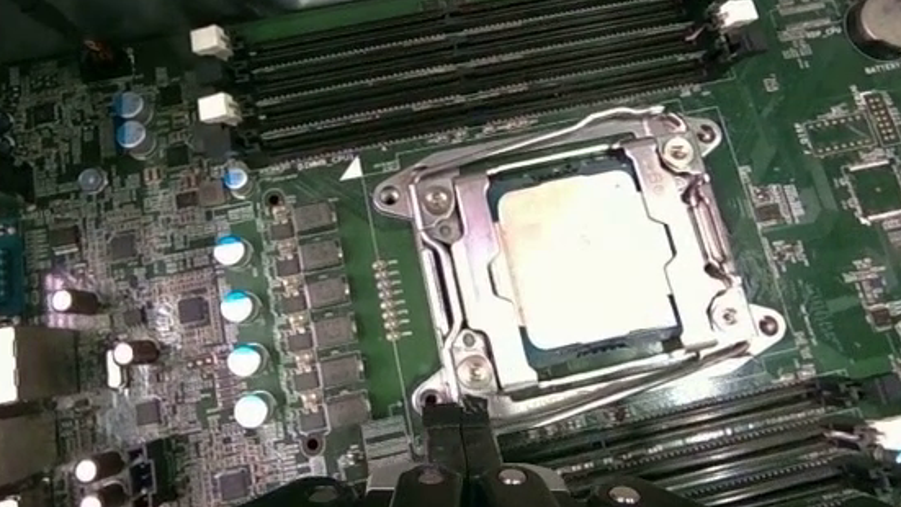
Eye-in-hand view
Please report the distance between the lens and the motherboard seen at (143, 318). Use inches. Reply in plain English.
The motherboard seen at (143, 318) is at a depth of 6.8 inches.
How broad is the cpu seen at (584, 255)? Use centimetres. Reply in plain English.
The width across the cpu seen at (584, 255) works out to 4.4 centimetres.
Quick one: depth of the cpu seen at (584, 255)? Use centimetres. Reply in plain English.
From where the picture was taken, the cpu seen at (584, 255) is about 17.2 centimetres away.
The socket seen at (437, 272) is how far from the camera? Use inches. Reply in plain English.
The z-distance from the camera to the socket seen at (437, 272) is 6.9 inches.
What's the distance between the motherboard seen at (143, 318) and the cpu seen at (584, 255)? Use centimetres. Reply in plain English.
The estimated distance from the cpu seen at (584, 255) to the motherboard seen at (143, 318) is 11.9 centimetres.
